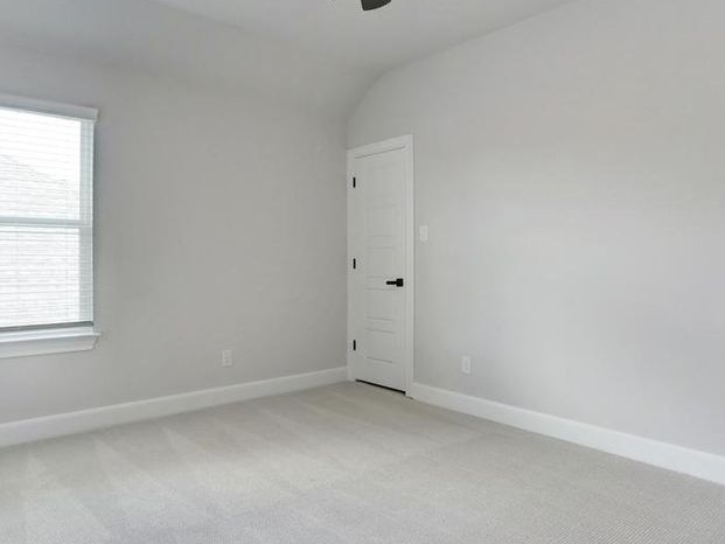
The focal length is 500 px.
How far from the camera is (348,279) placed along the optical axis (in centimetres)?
488

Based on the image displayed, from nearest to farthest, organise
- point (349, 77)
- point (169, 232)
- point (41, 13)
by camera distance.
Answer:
point (41, 13) < point (169, 232) < point (349, 77)

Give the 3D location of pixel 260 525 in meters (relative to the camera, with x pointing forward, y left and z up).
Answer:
(2.16, 0.45, -1.12)

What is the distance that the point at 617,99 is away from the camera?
3.11 m

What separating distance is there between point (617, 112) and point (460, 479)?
232cm

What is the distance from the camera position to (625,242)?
3094 millimetres

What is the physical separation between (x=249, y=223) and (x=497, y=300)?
208cm

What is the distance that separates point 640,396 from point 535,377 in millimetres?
640

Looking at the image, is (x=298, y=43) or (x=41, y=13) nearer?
(x=41, y=13)

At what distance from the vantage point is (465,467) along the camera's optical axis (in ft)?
9.35

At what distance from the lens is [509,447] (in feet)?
10.4

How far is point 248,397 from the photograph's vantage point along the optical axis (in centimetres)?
412

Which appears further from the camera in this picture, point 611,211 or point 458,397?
point 458,397

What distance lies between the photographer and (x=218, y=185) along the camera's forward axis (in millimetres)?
3968

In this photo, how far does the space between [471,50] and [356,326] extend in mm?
2538

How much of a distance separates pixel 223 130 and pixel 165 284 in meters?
1.32

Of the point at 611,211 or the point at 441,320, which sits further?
the point at 441,320

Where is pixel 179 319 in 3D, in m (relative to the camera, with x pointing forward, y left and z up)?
(3.75, 1.41, -0.37)

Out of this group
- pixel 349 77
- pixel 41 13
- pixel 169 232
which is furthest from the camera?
pixel 349 77

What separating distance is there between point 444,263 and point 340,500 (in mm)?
2139

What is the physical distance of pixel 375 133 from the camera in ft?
15.1

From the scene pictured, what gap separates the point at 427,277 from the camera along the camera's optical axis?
4158mm

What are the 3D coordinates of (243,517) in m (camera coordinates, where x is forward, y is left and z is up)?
(2.22, 0.54, -1.12)
